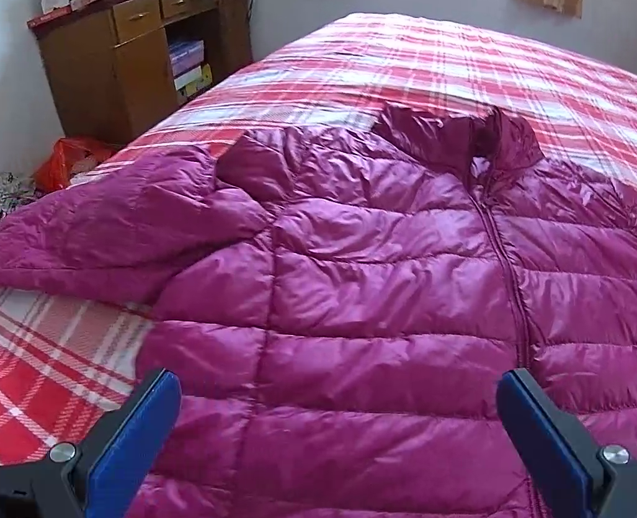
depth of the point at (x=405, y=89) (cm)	49.7
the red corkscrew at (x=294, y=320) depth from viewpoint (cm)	No red corkscrew in view
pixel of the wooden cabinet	(x=135, y=51)
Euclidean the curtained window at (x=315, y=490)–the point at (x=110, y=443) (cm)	Not visible
